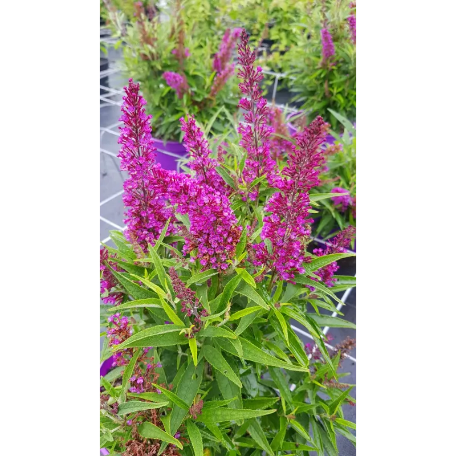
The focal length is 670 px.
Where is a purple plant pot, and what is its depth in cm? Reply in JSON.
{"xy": [169, 154], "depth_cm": 158.3}
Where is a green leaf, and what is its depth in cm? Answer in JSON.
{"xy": [231, 414], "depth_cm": 69.2}
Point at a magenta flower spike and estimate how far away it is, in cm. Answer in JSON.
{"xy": [139, 173], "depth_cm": 71.1}
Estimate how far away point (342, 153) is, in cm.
131.8
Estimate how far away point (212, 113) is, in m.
1.546
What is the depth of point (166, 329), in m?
0.668
